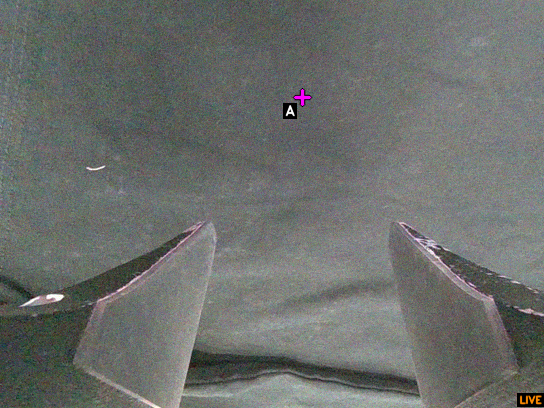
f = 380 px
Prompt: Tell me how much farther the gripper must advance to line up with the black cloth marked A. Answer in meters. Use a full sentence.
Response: To be level with the black cloth marked A, the gripper must still advance 0.043 m.

